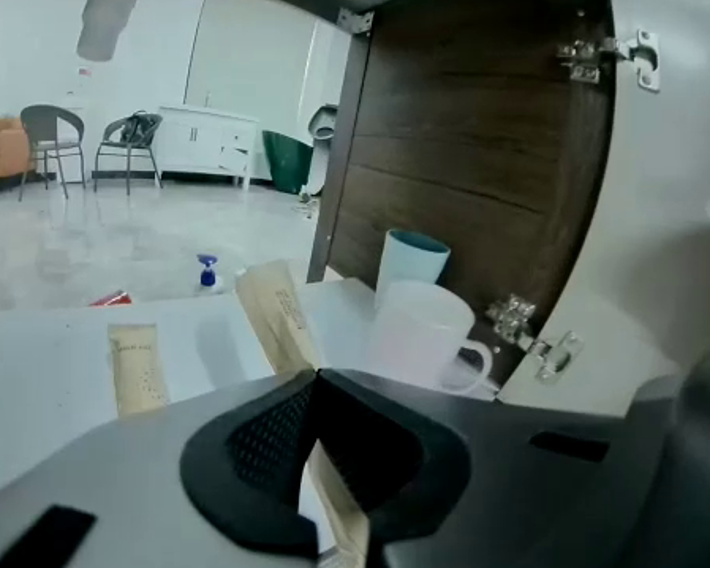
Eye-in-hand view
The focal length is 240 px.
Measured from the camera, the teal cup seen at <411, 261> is 27.5 cm away.
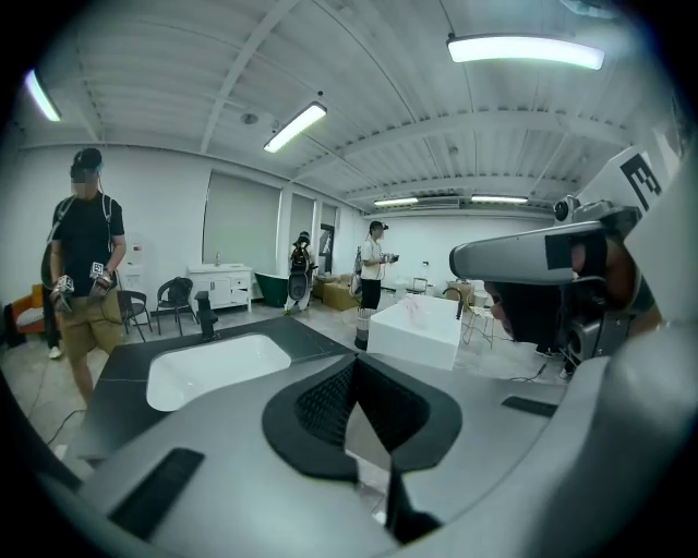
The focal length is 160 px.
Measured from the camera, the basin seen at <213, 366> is 43.1 cm away.
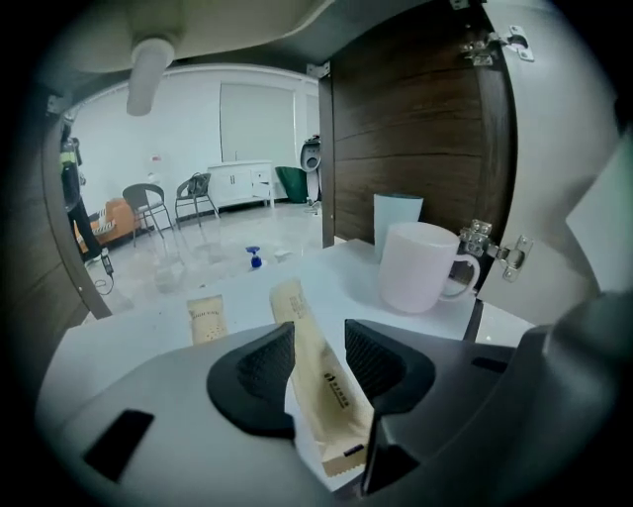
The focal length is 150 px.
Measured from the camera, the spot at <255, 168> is 209.8 cm away.
